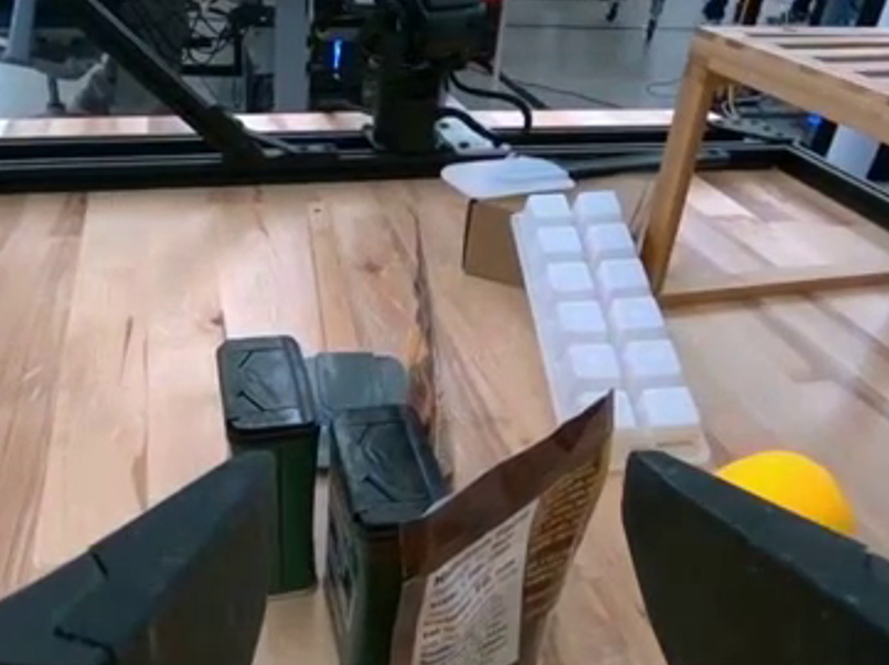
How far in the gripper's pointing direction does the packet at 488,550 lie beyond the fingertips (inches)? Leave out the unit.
2.8

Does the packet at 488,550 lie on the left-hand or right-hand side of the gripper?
right

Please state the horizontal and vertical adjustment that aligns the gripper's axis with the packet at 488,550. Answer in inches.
0.6 to the right, then 2.3 down

